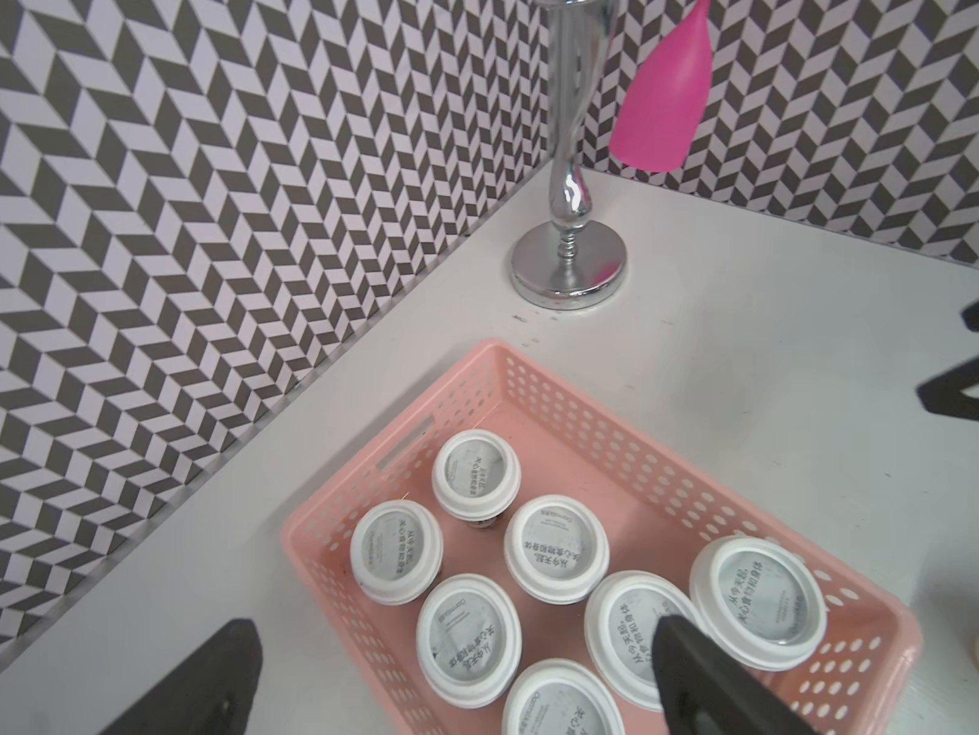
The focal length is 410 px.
Operator: Along the approach direction, how far must the gripper still advance to reach the cup lid near (467, 630)?
(1) 6 cm
(2) 12 cm
Robot: 2
Operator: What's the horizontal offset of the cup lid near (467, 630) from the tool tip in this view?
(1) left: 2 cm
(2) right: 2 cm
Robot: 2
